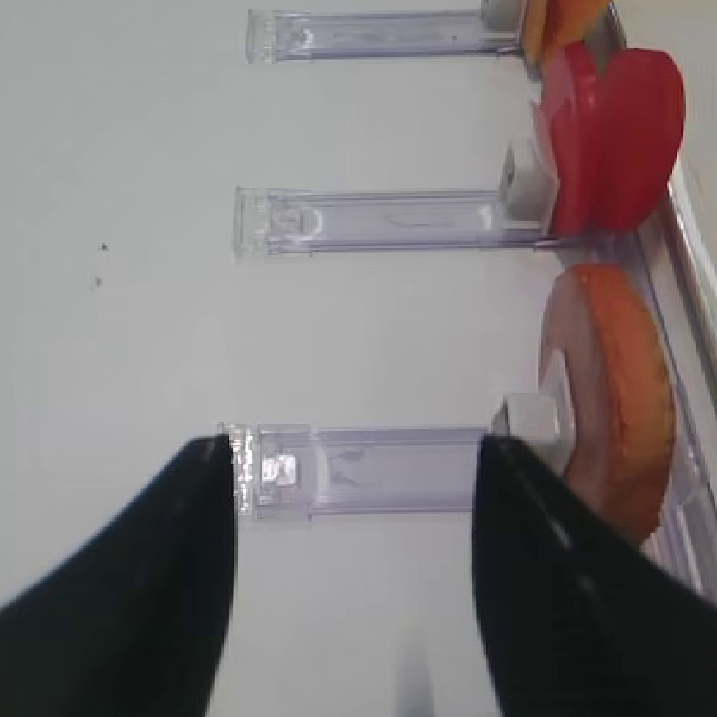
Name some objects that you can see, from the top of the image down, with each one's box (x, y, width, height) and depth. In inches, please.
1. clear plastic rail: [246, 10, 273, 54], 19.2 in
2. red tomato slice toy: [541, 41, 59, 195], 13.6 in
3. red tomato slice toy: [593, 48, 93, 183], 13.3 in
4. clear plastic rail: [234, 188, 338, 69], 16.0 in
5. toy meat patty: [539, 264, 137, 281], 9.5 in
6. clear plastic rail: [222, 424, 264, 95], 13.0 in

